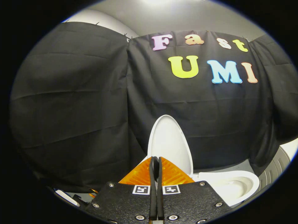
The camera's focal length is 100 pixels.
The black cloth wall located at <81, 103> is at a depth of 24 inches.
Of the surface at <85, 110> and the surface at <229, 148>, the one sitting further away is the surface at <229, 148>.
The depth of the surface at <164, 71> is 37 inches.
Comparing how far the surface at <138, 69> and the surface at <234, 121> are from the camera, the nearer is the surface at <234, 121>.
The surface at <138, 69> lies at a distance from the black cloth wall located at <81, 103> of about 27 inches.
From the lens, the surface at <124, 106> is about 38 inches away.
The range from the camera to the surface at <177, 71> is 36 inches.
